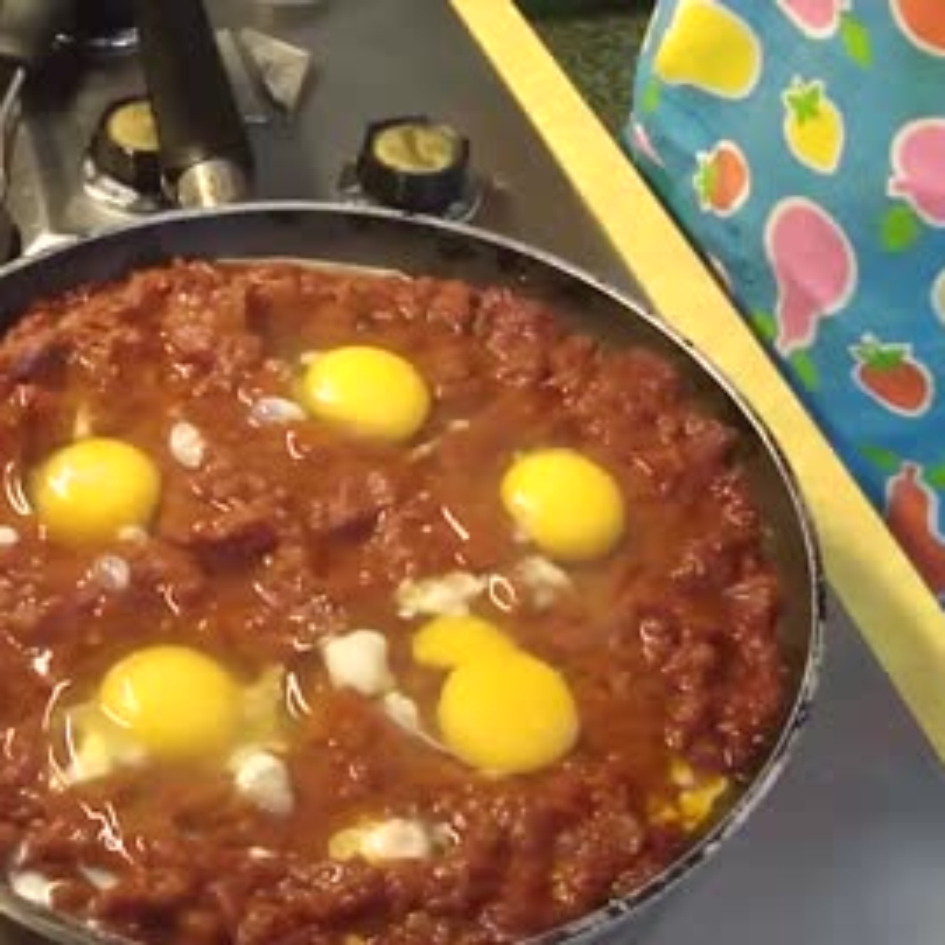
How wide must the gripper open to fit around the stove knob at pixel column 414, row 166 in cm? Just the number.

4.1

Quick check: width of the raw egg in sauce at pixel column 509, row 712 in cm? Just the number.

3.7

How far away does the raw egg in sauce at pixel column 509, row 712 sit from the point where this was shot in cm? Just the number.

97.0

